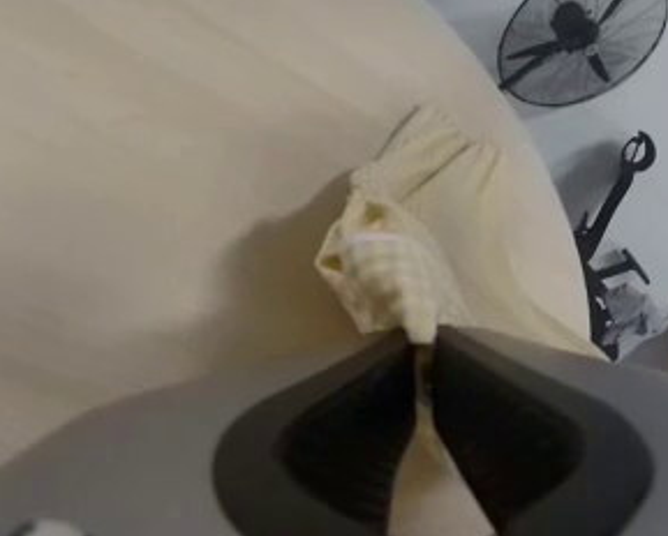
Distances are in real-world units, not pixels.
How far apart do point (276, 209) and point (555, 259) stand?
457 mm

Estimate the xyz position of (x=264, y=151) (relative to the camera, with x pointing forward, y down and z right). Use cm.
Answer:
(22.7, -7.6, -4.9)

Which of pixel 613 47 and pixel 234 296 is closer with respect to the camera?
pixel 234 296

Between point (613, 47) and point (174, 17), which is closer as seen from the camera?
point (174, 17)

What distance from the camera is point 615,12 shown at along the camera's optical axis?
0.747 m

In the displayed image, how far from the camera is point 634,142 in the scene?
105.6 cm

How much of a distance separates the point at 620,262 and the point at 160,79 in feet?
7.038

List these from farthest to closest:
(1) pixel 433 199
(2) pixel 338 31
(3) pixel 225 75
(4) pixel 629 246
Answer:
1. (4) pixel 629 246
2. (2) pixel 338 31
3. (1) pixel 433 199
4. (3) pixel 225 75

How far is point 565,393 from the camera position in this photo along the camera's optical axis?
6.5 cm

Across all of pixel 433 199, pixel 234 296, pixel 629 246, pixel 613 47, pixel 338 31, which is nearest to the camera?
pixel 234 296

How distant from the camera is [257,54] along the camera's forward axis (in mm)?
250

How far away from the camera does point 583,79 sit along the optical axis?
108.4 centimetres

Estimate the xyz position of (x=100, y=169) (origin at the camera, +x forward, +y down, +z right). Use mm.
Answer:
(164, -43, -122)

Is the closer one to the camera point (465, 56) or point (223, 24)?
point (223, 24)

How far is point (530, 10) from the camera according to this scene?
79.3cm

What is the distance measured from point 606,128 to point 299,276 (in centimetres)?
178.3

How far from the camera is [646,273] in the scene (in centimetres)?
150.1

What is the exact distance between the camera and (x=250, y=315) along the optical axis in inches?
7.60

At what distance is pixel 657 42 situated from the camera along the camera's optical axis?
2.681 ft

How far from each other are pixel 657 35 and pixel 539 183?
3.777ft

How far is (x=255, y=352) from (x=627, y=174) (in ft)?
5.035

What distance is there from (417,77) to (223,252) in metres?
0.371

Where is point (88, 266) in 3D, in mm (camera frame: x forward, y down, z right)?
(156, 5, -114)
